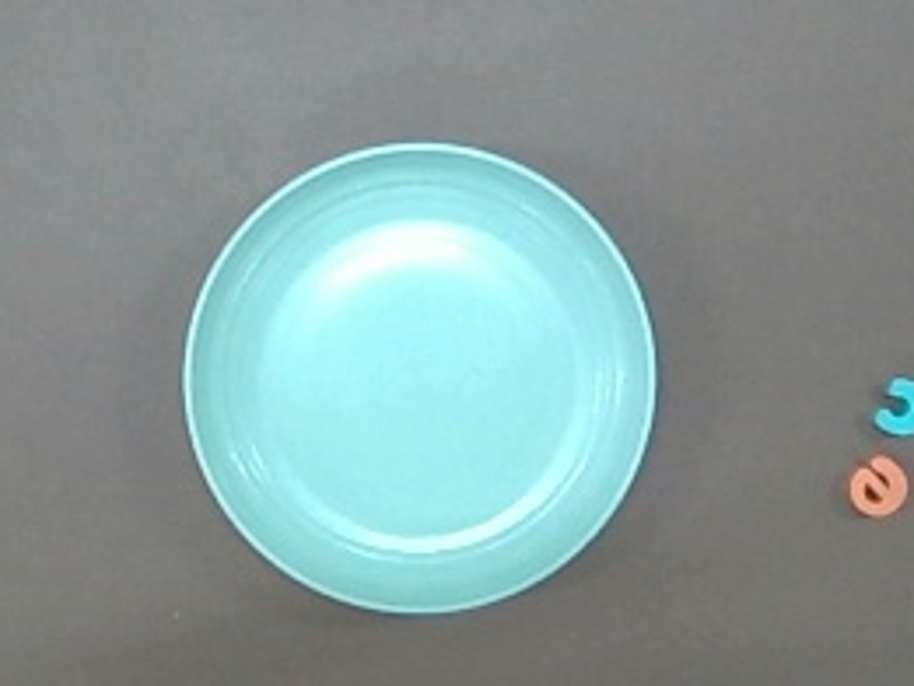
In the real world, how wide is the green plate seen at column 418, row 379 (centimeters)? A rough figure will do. Approximately 20 cm.
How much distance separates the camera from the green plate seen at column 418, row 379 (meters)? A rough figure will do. Approximately 0.59 m.
